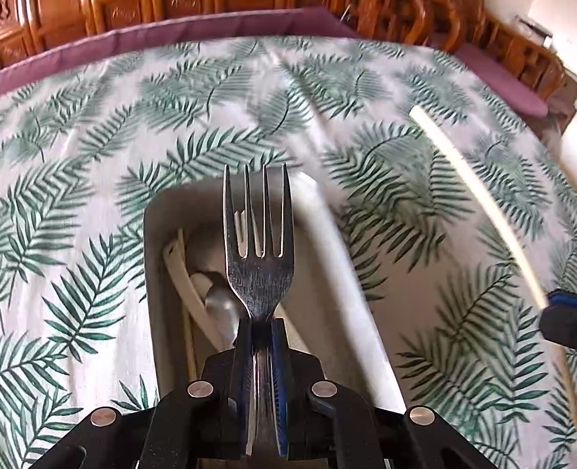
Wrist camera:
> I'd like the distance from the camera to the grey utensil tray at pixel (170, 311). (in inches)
The range from the camera to the grey utensil tray at pixel (170, 311) is 7.7 in.
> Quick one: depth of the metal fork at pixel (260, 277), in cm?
From the lens, the metal fork at pixel (260, 277) is about 12.9 cm away.
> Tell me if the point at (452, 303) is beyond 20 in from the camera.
No
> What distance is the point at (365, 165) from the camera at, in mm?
The camera sees the point at (365, 165) at a depth of 320 mm.
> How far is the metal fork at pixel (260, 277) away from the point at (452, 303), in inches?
A straight line from the metal fork at pixel (260, 277) to the point at (452, 303) would be 7.7 in long.
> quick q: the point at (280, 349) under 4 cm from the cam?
No
